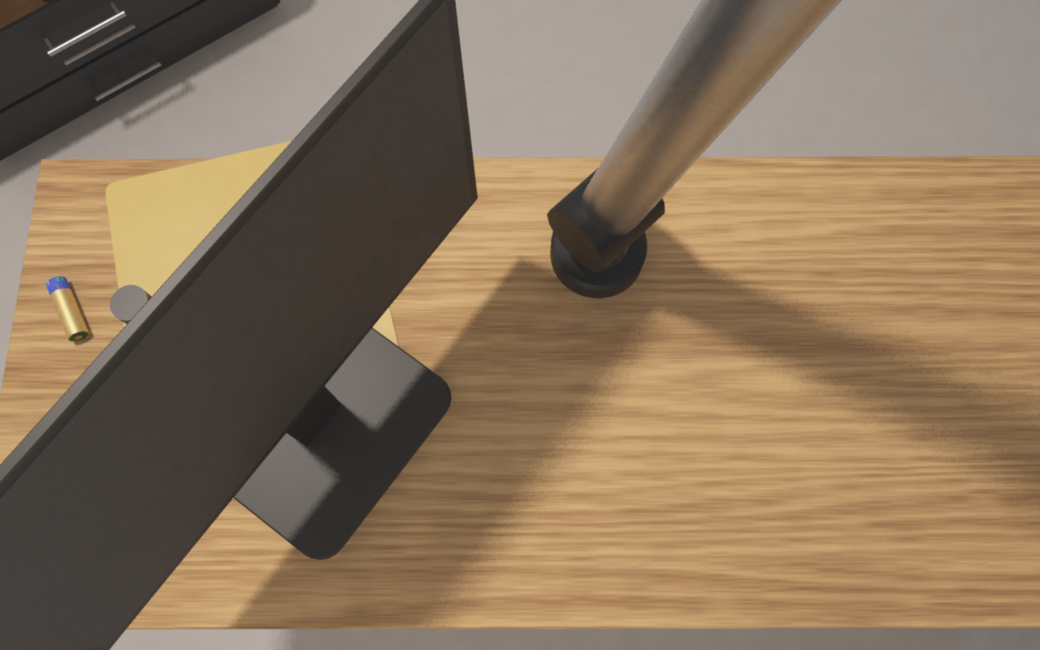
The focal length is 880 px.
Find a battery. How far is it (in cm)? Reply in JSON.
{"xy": [67, 309], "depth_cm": 91.9}
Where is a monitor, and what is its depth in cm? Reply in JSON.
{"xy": [253, 361], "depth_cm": 62.6}
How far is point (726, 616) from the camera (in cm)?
84.8
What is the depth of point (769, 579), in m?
0.858
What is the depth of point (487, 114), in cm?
198.3
